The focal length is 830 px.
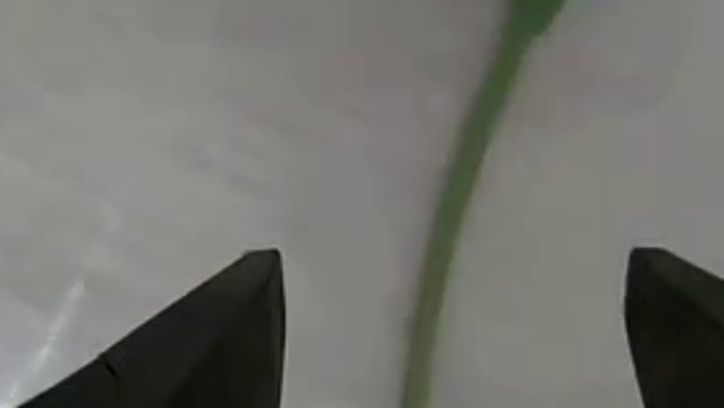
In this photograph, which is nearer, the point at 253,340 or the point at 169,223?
the point at 253,340

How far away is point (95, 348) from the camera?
0.532ft

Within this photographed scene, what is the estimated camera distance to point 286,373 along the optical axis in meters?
0.17

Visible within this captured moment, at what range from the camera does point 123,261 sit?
15.3 centimetres

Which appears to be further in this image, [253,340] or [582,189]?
[582,189]

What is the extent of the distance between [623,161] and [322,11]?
5.8cm

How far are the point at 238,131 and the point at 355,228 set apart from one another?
27 millimetres

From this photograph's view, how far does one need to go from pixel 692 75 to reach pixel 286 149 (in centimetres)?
6.9

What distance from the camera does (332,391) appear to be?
0.17m

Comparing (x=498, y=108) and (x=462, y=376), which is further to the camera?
(x=462, y=376)

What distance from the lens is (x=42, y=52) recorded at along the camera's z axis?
13.5 cm

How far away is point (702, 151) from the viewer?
141 millimetres

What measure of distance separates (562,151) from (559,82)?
0.50 inches

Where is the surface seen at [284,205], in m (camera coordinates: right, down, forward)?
(-0.014, 0.000, 0.147)

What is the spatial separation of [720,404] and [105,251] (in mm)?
109

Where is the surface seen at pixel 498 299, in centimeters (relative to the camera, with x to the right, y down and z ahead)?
(2.6, 1.8, 15.6)

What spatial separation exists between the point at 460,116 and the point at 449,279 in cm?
3.2

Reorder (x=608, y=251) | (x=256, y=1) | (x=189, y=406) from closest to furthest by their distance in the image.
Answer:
(x=189, y=406), (x=256, y=1), (x=608, y=251)

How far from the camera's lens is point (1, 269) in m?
0.15

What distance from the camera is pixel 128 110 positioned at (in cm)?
13.9

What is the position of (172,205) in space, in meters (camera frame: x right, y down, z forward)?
(-0.034, 0.000, 0.148)

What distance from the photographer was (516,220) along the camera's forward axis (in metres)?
0.15

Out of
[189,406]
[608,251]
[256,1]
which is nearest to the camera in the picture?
[189,406]
